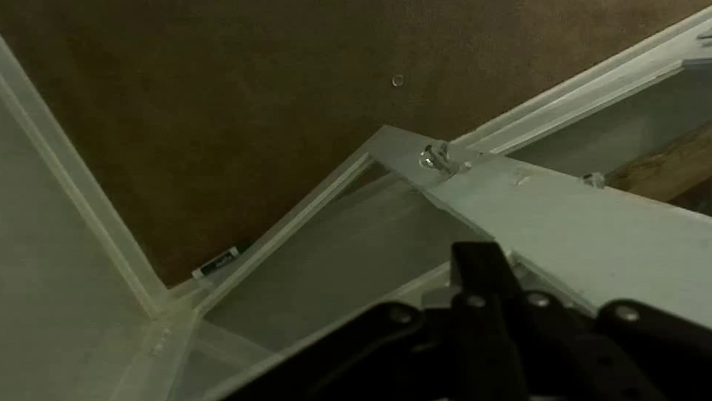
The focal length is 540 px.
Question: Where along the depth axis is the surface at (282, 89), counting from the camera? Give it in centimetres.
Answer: 97.8 centimetres

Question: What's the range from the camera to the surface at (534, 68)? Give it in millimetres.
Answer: 1033 millimetres

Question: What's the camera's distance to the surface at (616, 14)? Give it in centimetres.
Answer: 103.3 centimetres

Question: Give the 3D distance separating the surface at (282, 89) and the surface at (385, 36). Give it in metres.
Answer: 0.209 metres

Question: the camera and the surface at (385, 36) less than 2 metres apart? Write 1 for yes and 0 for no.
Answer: 1

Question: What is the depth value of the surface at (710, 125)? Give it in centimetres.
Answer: 63.4 centimetres

